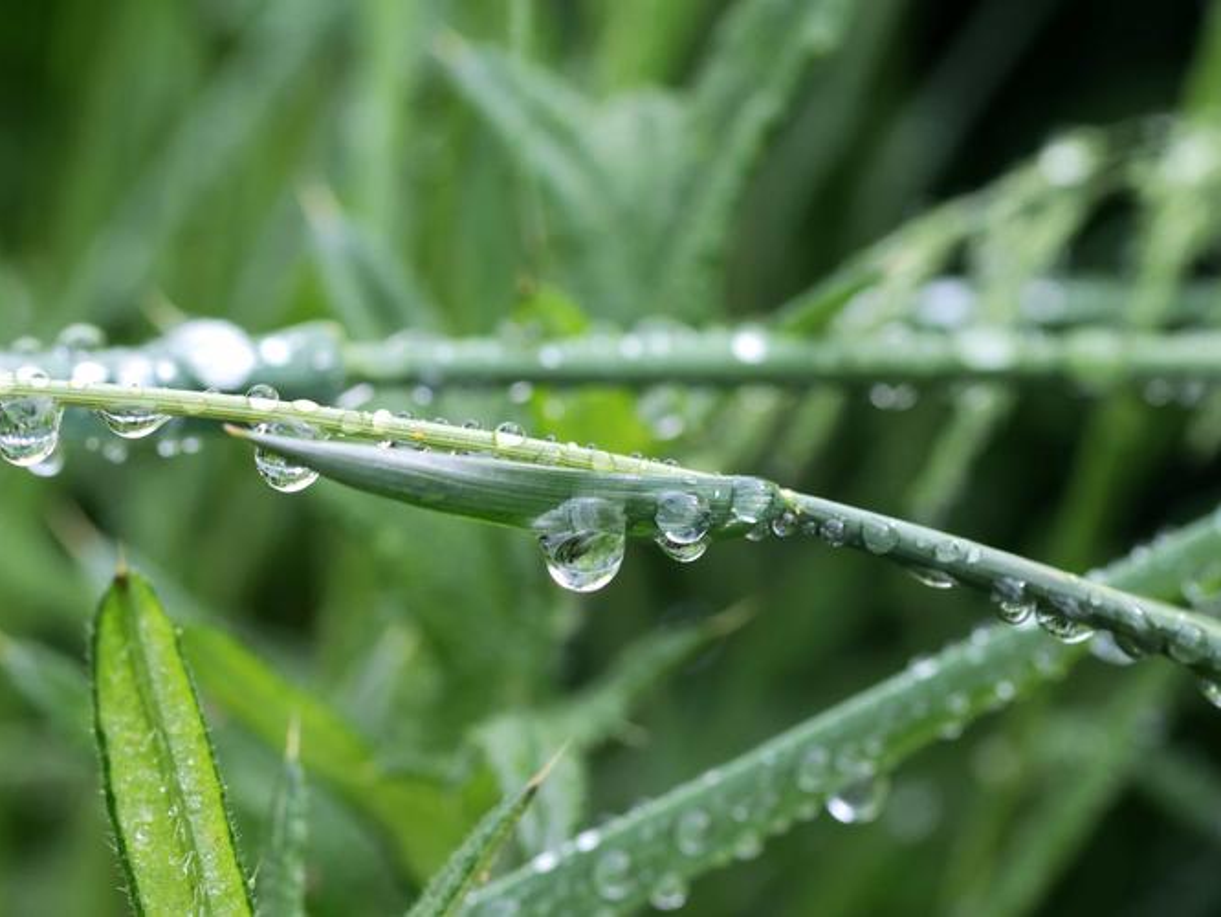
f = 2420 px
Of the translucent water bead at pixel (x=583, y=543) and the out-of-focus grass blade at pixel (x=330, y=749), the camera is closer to the translucent water bead.
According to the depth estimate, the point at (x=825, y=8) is 14 centimetres from the camera.
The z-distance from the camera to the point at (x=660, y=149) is 14 centimetres.
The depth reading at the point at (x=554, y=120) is 14 centimetres.
